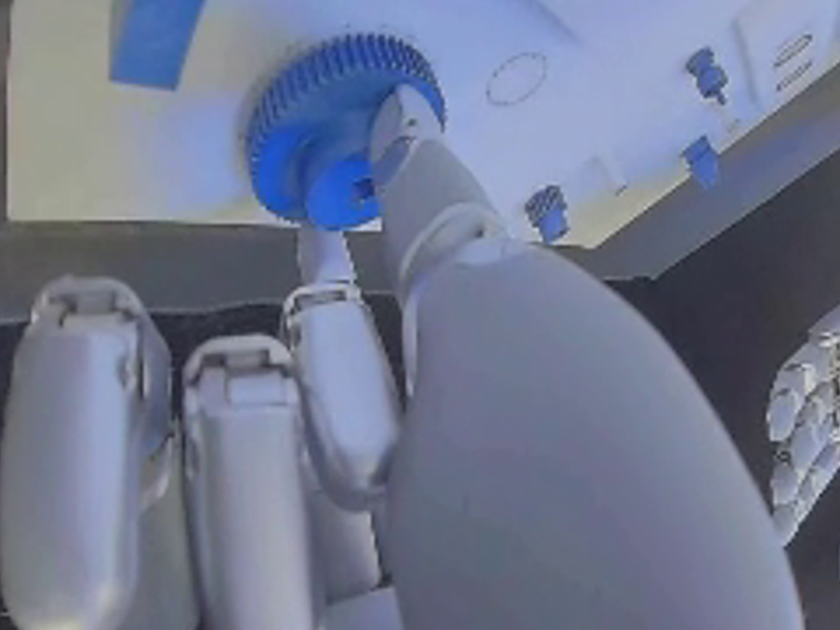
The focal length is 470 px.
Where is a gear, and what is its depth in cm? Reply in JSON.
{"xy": [348, 131], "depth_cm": 12.1}
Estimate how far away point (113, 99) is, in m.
0.093
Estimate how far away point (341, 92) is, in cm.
11.4
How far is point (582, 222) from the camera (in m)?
0.337
